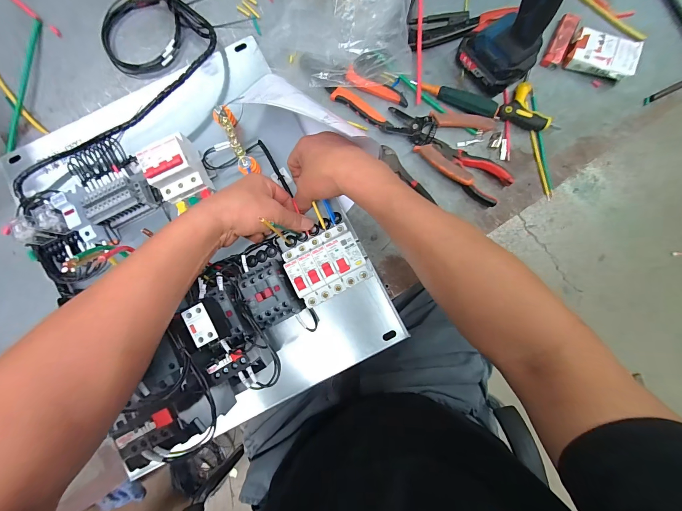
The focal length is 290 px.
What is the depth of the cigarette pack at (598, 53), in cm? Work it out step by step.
Edge pixels: (569, 47), (638, 65)
Physical span ≈ 10.4 cm
Span in the image = √((638 − 569)² + (65 − 47)²) = 71 px
Distance = focal length × physical span / span in the image = 290 × 10.4 / 71 = 42.5 cm
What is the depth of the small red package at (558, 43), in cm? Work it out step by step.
Edge pixels: (573, 14), (548, 67)
Physical span ≈ 8.7 cm
Span in the image = √((573 − 548)² + (67 − 14)²) = 59 px
Distance = focal length × physical span / span in the image = 290 × 8.7 / 59 = 42.8 cm
